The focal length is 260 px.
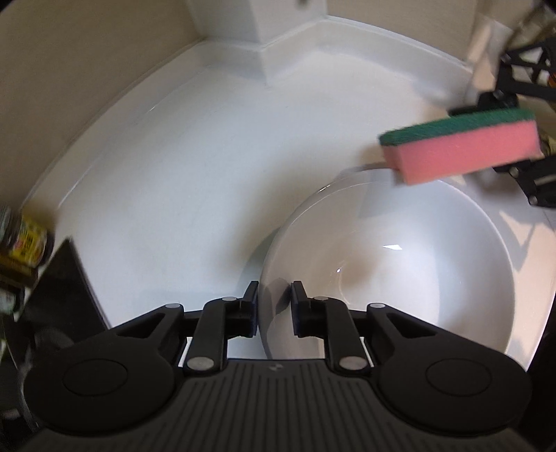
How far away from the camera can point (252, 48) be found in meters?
0.286

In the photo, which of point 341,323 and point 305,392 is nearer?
point 305,392

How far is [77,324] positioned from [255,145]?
0.291 m

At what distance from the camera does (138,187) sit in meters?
0.284

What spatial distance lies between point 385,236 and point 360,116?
16.7 centimetres

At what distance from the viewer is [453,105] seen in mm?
262

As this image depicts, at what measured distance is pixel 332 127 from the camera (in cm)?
27.2

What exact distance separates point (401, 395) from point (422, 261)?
14.9 centimetres

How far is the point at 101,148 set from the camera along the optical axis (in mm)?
322

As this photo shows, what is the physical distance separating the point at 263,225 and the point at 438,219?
0.483 ft

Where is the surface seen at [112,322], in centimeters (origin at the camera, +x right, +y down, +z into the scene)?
(-17.1, 9.9, 21.5)

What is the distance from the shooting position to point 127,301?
223 millimetres

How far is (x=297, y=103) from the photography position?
298mm

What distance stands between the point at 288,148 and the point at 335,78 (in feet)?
0.475

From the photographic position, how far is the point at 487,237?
0.126 m

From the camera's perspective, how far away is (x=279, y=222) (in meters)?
0.233

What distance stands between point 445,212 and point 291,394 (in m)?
0.156

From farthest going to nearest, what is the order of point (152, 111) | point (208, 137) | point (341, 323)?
1. point (152, 111)
2. point (208, 137)
3. point (341, 323)

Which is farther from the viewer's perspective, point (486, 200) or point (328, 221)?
point (486, 200)

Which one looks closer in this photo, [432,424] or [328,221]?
[432,424]

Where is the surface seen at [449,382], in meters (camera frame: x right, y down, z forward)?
(0.040, 0.037, 0.044)

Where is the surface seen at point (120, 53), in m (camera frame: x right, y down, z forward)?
(-0.228, -0.250, 0.259)

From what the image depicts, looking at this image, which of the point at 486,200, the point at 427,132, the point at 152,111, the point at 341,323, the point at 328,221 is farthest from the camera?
the point at 152,111
